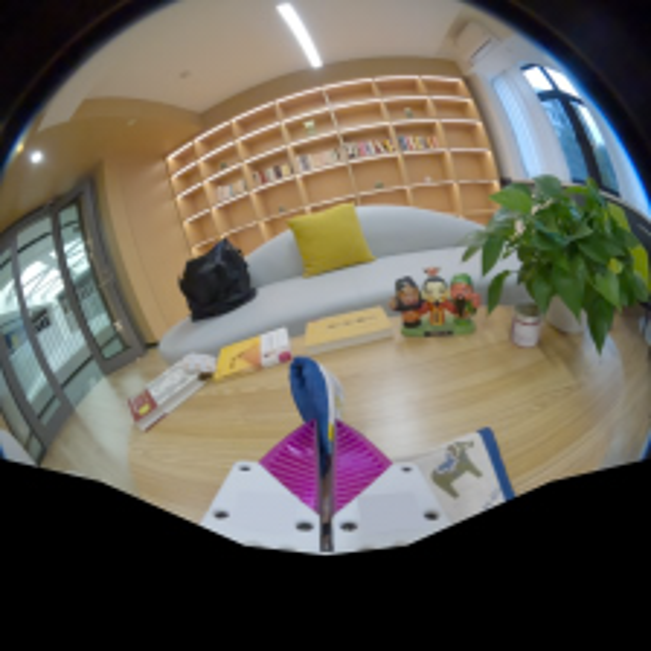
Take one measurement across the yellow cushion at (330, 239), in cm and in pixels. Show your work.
Real size ≈ 36.6 cm
Endpoints: (301, 248), (363, 230)
Size in the image = sqrt((363 - 301)^2 + (248 - 230)^2) = 65 px
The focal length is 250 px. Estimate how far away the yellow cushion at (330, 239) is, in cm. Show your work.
Depth = focal length * real size / size in the image = 250 * 36.6 / 65 = 140.8 cm
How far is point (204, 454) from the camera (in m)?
0.37
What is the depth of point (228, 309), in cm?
118.8
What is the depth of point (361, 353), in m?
0.55
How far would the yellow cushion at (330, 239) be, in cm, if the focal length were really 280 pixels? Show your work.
Depth = focal length * real size / size in the image = 280 * 36.6 / 65 = 157.7 cm
